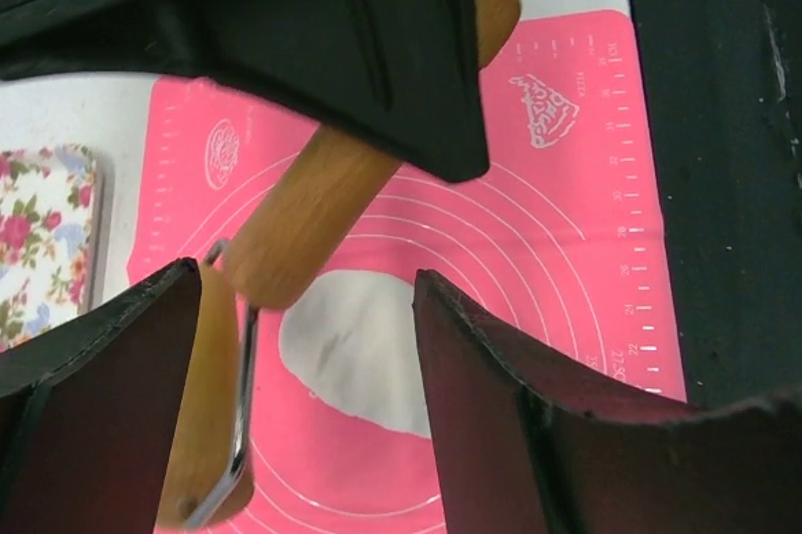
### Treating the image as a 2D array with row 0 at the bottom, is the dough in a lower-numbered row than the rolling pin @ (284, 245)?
yes

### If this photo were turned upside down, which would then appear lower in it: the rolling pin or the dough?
the rolling pin

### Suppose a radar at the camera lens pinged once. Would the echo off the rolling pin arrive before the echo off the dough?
yes

